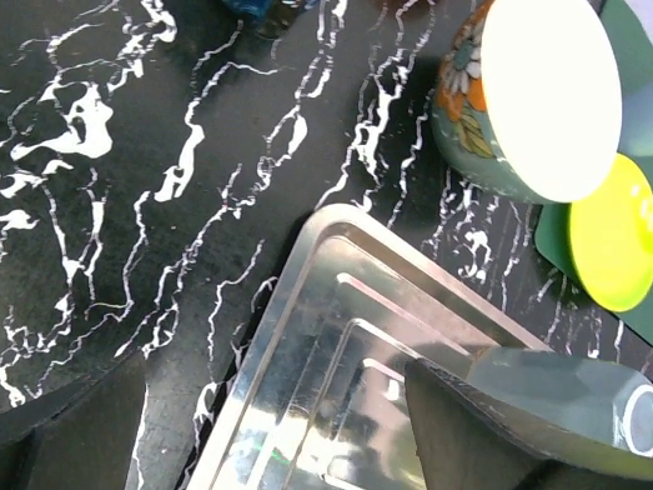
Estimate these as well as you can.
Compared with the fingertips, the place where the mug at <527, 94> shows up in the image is higher.
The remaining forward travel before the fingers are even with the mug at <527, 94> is 0.228 meters.
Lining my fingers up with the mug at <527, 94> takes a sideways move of 0.160 meters right.
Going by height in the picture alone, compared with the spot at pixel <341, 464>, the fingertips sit higher.
